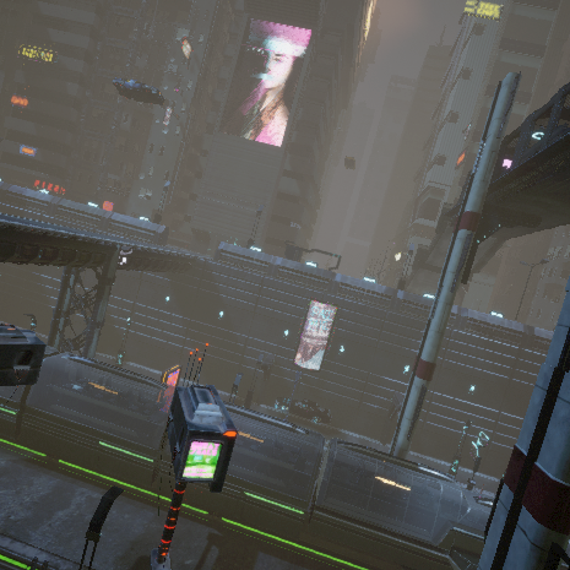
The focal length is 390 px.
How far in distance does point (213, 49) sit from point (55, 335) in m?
45.3

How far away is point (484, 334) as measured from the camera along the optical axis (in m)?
35.8

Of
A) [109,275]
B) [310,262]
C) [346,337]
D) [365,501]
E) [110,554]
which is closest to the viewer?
[110,554]

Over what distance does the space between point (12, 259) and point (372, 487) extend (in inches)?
787

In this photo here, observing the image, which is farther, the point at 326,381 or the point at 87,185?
the point at 87,185

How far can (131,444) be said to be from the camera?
2092 cm

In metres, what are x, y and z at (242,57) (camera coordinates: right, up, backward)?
(-5.55, 29.58, -51.64)

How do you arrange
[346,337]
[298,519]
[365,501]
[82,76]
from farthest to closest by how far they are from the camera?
1. [82,76]
2. [346,337]
3. [365,501]
4. [298,519]

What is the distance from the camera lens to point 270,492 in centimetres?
1991

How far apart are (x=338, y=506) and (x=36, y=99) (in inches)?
2308

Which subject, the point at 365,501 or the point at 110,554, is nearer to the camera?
the point at 110,554

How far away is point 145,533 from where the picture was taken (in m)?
19.1

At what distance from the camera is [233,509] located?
20.3 meters

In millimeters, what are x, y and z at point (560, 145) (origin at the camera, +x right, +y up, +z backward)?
(11088, 5595, -15703)

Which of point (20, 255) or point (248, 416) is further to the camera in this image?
point (248, 416)

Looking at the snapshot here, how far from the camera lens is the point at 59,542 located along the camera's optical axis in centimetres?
1736

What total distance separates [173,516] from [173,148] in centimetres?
4962

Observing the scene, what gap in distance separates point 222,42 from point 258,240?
32856mm

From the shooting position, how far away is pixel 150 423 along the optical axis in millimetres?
22535

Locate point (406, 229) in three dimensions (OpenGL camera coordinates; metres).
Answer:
(19.05, 8.57, -61.37)

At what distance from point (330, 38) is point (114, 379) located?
48.0m

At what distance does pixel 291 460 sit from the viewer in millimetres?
20394

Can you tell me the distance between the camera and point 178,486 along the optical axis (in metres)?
9.99
